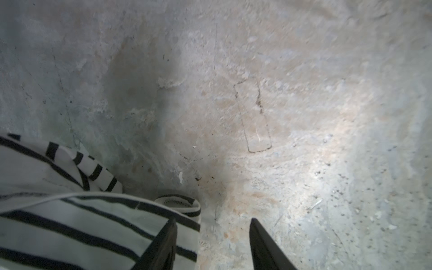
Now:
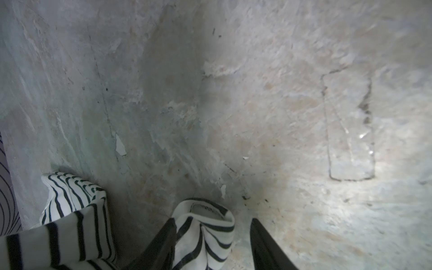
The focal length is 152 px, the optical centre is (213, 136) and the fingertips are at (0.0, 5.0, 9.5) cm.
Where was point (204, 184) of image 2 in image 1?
[165, 174]
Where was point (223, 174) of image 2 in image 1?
[180, 162]
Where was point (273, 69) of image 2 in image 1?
[205, 82]
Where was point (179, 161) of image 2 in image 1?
[142, 158]
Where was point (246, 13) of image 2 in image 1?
[184, 46]
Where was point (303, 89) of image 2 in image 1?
[225, 94]
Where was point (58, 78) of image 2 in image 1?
[13, 94]
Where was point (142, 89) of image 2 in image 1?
[106, 100]
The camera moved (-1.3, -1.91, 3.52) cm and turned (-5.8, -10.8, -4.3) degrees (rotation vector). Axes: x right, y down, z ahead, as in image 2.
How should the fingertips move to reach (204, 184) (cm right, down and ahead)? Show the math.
Match in image 1: (165, 174)
Lens distortion: small
Without the rotation = (165, 174) rotated by (5.8, 10.8, 4.3) degrees = (194, 154)
Parallax in y = 154 − 184 = -30 px
Pixels from centre = 154 − 136 = 18 px
Depth = (focal length × move down − pixels from centre × move ahead) ÷ parallax = (152 × (-1.91) − 18 × 3.52) ÷ (-30) = (-290.32 − 63.36) ÷ (-30) = -353.68 ÷ (-30) = 11.8 cm
Right of the camera ≈ -0.7 cm
Down from the camera ≈ 3.5 cm
From the fingertips = (right, down, depth) − fingertips = (-0.7, 3.5, 11.8) − (0.0, 5.0, 9.5) = (-0.7, -1.5, 2.3) cm
Would closing now pinch that exact spot? no
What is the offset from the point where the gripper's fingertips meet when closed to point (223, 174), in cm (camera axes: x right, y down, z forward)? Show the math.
Match in image 1: (180, 162)
Lens distortion: small
Without the rotation = (180, 162) rotated by (5.8, 10.8, 4.3) degrees = (208, 145)
Parallax in y = 145 − 174 = -29 px
Pixels from centre = 145 − 136 = 9 px
Depth = (focal length × move down − pixels from centre × move ahead) ÷ parallax = (152 × (-1.91) − 9 × 3.52) ÷ (-29) = (-290.32 − 31.68) ÷ (-29) = -322 ÷ (-29) = 11.1 cm
Right of the camera ≈ 0.7 cm
Down from the camera ≈ 2.6 cm
From the fingertips = (right, down, depth) − fingertips = (0.7, 2.6, 11.1) − (0.0, 5.0, 9.5) = (0.7, -2.4, 1.6) cm
Would closing now pinch that exact spot? no
